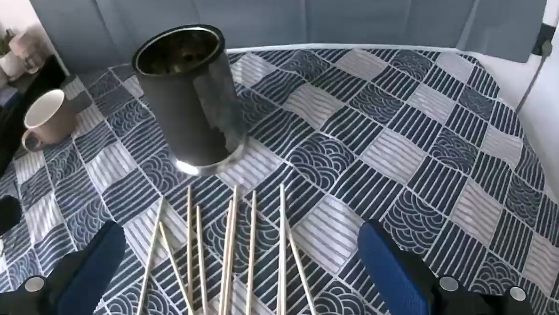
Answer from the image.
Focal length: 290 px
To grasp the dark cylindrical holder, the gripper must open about 97 mm.
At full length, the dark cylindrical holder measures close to 192 mm.
